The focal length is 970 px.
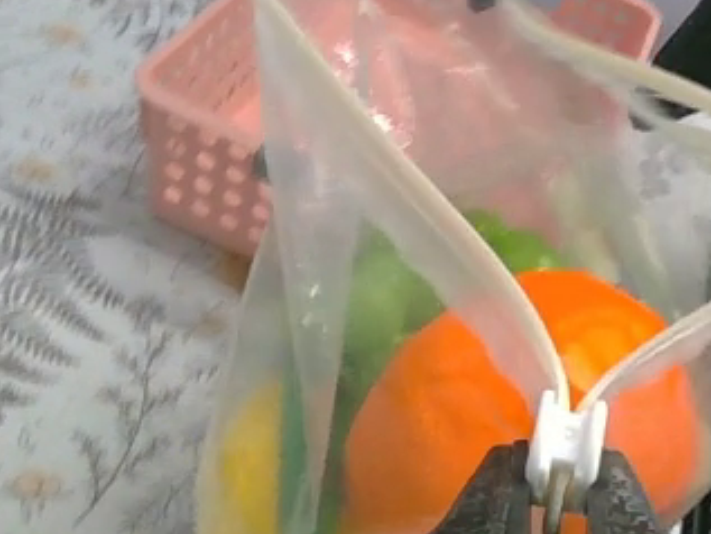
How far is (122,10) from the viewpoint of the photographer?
63.3 cm

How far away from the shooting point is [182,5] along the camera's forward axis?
650 millimetres

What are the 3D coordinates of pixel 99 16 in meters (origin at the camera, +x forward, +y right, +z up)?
(0.622, -0.144, 0.145)

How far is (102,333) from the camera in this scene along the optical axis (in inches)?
18.07

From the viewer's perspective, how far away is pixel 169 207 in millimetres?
503

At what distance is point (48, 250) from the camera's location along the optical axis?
486 mm

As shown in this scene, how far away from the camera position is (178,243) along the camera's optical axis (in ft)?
1.660

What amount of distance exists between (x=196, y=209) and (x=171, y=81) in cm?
6.0

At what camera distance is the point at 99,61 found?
591mm

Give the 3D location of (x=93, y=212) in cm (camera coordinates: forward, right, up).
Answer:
(50.9, -12.3, 2.5)

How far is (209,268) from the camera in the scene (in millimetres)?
500

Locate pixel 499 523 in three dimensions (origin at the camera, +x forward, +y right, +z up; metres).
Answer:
(0.107, 0.016, -0.029)

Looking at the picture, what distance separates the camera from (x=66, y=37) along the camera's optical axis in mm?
601
